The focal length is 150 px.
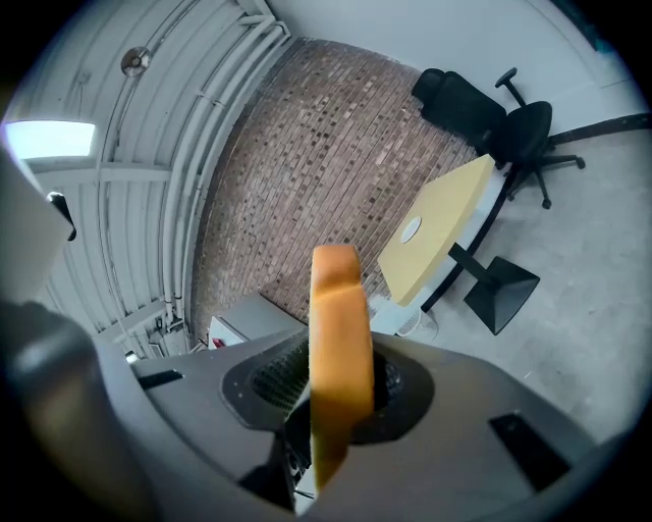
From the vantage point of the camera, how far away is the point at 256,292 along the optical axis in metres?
1.58

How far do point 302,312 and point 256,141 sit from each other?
1.81 m

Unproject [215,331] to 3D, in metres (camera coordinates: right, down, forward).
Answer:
(-0.953, 0.630, 1.051)

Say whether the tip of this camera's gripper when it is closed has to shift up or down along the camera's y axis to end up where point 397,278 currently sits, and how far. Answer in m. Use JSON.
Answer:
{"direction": "down", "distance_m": 0.037}

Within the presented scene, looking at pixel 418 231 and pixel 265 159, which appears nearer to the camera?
pixel 418 231

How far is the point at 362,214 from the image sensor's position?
3.970 feet

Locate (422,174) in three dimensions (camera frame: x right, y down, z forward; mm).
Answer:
(746, -656, 1026)

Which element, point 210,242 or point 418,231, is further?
point 210,242

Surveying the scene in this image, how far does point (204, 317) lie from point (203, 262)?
110.8 cm

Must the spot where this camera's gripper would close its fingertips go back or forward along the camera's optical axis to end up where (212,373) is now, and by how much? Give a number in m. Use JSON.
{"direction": "back", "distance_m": 0.062}

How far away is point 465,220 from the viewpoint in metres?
0.39

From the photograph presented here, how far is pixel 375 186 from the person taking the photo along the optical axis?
1129mm

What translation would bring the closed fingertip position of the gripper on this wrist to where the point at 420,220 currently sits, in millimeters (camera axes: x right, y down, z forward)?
(450, -229, 561)

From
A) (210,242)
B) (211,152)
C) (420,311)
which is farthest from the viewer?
(210,242)

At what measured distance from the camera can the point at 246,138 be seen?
121.1 centimetres

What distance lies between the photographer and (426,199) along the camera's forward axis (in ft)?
2.44

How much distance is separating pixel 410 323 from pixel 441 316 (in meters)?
0.28

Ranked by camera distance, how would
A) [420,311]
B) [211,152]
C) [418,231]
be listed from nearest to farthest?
[418,231], [420,311], [211,152]

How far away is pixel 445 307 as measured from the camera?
1077mm

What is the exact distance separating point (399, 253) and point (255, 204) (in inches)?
53.03

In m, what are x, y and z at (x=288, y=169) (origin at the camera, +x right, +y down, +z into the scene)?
(-0.349, -0.772, 1.226)

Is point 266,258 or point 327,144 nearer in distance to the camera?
point 327,144

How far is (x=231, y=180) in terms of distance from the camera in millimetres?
1361

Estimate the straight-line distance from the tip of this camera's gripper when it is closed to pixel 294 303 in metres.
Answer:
1.57

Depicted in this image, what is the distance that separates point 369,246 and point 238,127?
1.80m

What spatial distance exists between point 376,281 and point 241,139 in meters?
1.95

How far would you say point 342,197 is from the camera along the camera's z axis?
120.4 centimetres
